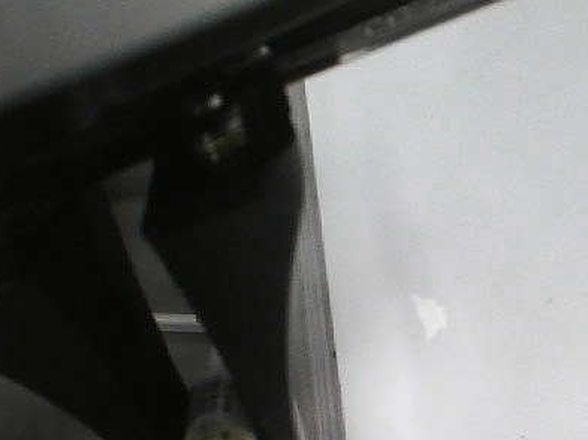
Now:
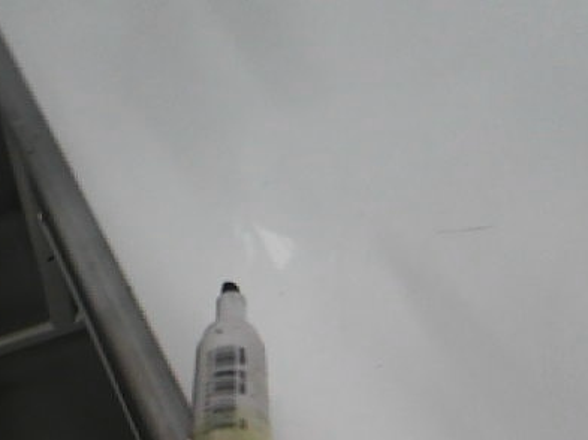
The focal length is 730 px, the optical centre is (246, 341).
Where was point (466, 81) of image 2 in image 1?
out of view
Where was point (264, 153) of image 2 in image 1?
[534, 248]
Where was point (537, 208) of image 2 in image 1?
out of view
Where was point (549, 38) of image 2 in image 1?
out of view
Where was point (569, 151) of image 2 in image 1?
out of view
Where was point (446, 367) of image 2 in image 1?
out of view
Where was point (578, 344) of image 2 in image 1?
out of view
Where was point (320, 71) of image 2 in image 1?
out of view
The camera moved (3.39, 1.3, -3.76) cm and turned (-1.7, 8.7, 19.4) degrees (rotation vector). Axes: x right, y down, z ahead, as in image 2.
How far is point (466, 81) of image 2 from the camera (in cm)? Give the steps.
Same point in image 1: out of view, so can't triangulate
Estimated depth: about 25.6 cm
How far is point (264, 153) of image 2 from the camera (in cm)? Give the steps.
Same point in image 1: (534, 248)
Lens distortion: small
With the camera's turn undone = (534, 248) rotated by (1.7, -8.7, -19.4) degrees = (367, 162)
Parallax in x = 367 - 264 = 103 px
Pixels from centre = 367 - 246 = 121 px
Depth = (focal length * move right - pixels from centre * move ahead) / parallax = (730 * 3.39 - 121 * (-3.76)) / 103 = (2474.7 - (-454.96)) / 103 = 2929.66 / 103 = 28.4 cm
